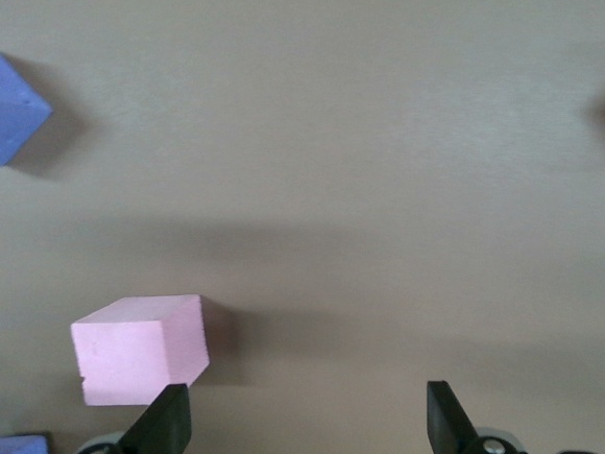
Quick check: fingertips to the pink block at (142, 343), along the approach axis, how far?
9.4 centimetres along the approach axis.
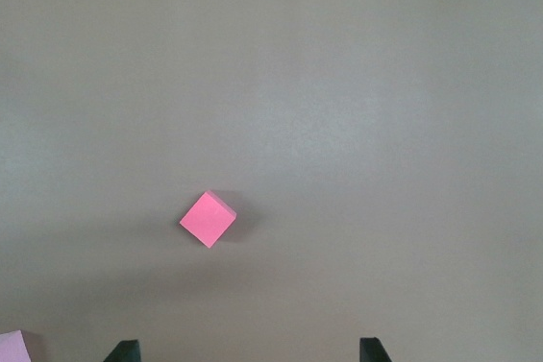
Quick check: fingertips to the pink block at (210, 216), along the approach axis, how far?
38.6 centimetres along the approach axis.
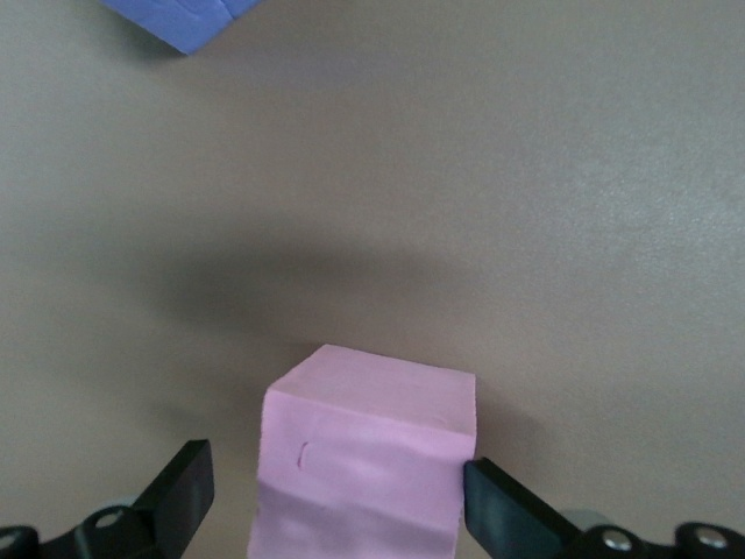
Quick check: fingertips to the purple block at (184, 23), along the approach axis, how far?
2.6 centimetres along the approach axis.
